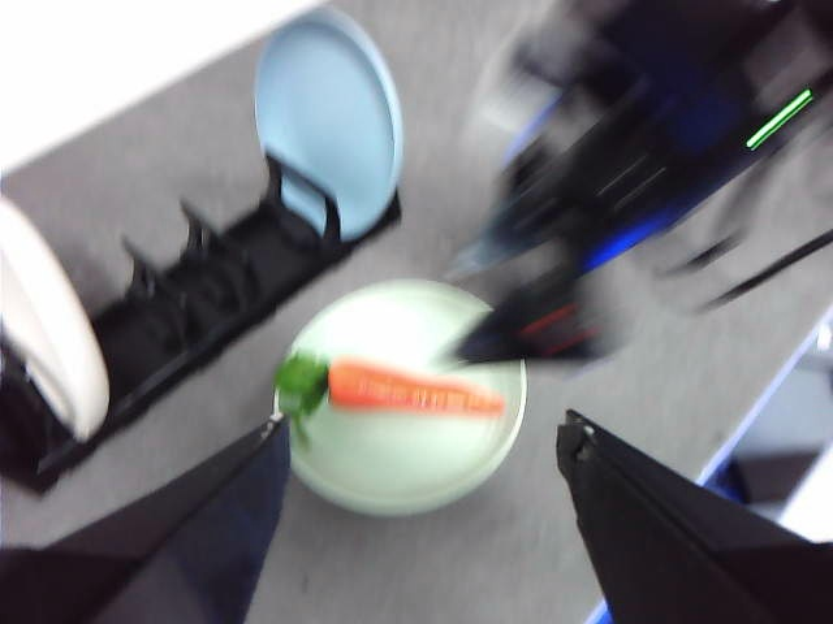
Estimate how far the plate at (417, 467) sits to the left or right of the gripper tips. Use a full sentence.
Lining my fingers up with the plate takes a sideways move of 7 millimeters to the left.
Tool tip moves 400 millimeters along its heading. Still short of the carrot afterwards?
Nope.
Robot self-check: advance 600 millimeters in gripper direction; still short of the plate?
Nope.
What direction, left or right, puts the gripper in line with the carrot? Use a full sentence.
To reach the carrot, the hand has to go left.
